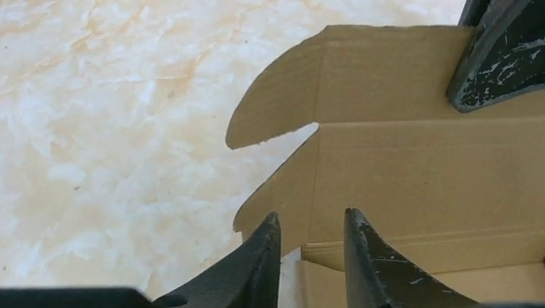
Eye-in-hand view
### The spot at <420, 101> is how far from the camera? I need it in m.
It's 0.154 meters away.

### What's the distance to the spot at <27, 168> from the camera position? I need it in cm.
Its depth is about 31.9 centimeters.

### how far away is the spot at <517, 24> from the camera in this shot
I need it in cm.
Roughly 12.0 centimeters from the viewpoint.

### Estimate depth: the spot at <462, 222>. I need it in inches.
8.7 inches from the camera.

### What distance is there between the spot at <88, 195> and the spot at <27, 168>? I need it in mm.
approx 50 millimeters

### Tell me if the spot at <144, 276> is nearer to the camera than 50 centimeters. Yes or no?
yes

